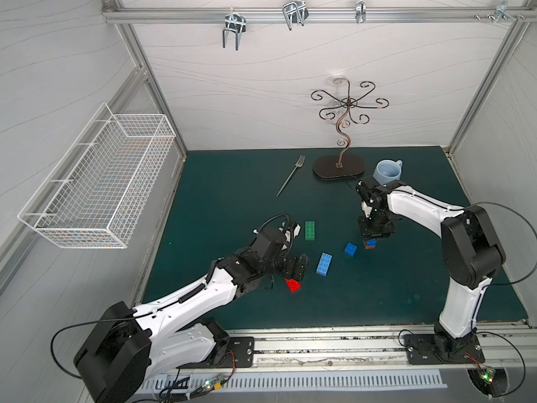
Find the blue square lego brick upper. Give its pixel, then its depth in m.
(350, 249), 0.927 m
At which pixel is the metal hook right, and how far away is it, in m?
(501, 11), 0.786 m
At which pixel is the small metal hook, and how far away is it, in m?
(360, 16), 0.796 m
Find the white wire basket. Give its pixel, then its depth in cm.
(95, 197), 68.8 cm
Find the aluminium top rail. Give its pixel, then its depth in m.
(109, 14), 0.780 m
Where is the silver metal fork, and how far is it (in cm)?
(300, 161), 119.3 cm
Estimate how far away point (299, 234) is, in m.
0.776
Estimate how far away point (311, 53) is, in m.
0.923
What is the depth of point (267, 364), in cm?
74.3
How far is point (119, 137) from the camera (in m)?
0.798
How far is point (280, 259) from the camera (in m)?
0.723
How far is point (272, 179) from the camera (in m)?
1.125
